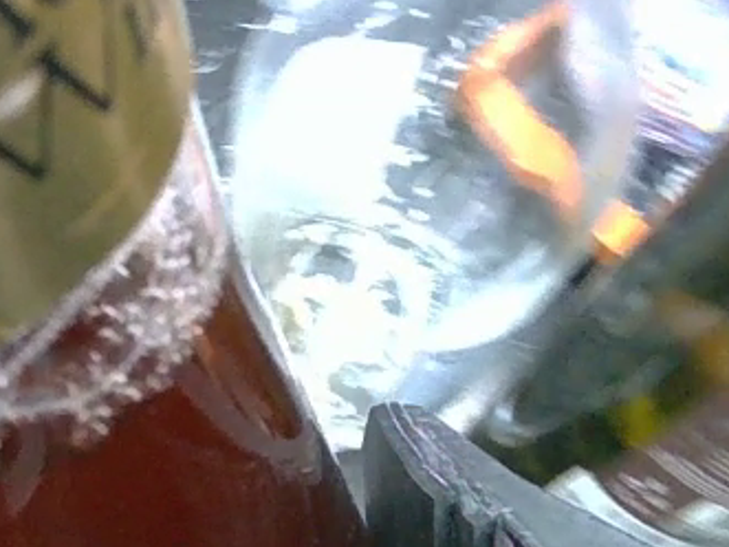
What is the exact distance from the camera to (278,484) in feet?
0.294

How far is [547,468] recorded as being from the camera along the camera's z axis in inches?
9.82

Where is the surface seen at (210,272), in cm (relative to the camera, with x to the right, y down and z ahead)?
(-1.2, 0.0, 7.4)

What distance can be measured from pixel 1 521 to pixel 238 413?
0.073ft

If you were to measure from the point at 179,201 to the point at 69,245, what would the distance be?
0.44 inches

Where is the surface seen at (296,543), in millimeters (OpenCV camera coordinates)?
(-7, 27, 95)

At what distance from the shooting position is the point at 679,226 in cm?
19.5

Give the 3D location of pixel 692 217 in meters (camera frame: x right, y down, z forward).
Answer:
(0.060, -0.010, 0.190)

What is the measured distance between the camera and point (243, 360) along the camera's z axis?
8.1cm

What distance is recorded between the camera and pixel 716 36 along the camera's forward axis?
34.0 cm

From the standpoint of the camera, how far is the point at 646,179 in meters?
0.381

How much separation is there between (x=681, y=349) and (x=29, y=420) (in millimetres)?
157

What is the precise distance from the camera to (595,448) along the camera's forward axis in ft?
0.753

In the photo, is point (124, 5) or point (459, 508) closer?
point (124, 5)

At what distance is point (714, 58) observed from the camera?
0.337 meters

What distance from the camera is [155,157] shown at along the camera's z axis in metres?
0.065

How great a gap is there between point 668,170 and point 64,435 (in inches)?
13.60

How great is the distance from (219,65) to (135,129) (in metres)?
0.328
